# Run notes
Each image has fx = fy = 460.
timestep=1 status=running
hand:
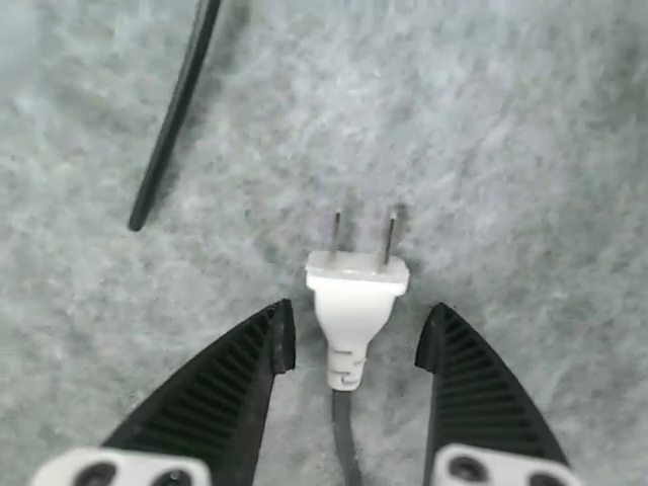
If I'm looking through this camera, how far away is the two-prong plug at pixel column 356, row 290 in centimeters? 11.2 centimeters.
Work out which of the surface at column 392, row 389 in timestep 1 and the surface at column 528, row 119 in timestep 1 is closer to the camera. The surface at column 528, row 119 in timestep 1.
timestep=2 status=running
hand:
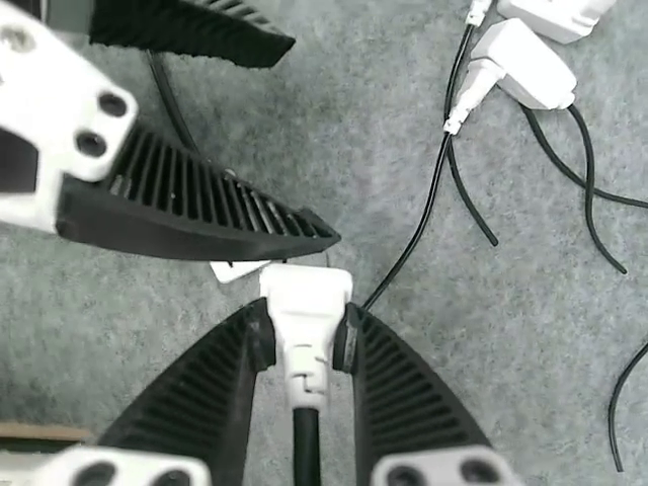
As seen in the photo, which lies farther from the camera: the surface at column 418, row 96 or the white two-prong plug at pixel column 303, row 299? The surface at column 418, row 96.
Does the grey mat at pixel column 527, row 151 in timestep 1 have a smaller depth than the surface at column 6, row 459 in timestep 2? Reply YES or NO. YES.
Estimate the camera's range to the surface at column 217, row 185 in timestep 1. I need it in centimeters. 11.1 centimeters.
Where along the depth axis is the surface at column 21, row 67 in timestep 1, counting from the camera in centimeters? 9.8 centimeters.
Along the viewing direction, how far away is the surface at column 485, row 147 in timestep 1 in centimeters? 11.0 centimeters.
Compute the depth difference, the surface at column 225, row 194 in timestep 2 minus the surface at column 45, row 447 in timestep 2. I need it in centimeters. -12.9 centimeters.
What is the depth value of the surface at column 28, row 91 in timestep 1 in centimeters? 10.0 centimeters.
